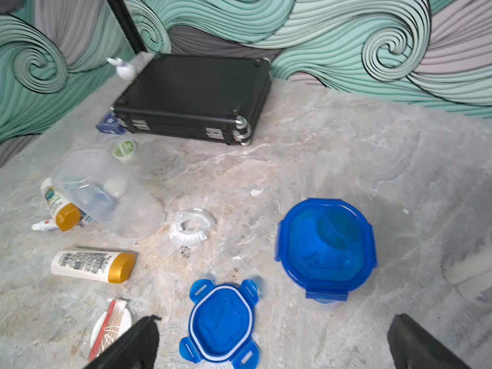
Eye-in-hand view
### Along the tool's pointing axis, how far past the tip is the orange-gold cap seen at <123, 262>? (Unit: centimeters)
21.4

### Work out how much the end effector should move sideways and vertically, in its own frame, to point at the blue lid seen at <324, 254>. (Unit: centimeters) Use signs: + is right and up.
(4.8, -5.1)

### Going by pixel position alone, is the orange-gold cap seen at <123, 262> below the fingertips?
no

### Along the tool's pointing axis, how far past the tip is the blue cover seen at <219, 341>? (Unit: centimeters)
13.2

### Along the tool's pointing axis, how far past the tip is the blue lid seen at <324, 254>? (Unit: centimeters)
10.3

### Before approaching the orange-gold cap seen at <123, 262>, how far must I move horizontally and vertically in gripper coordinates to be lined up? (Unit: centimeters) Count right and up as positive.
(-22.4, -16.1)

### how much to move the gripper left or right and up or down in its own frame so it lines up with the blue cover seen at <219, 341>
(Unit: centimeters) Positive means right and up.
(-6.7, -21.1)

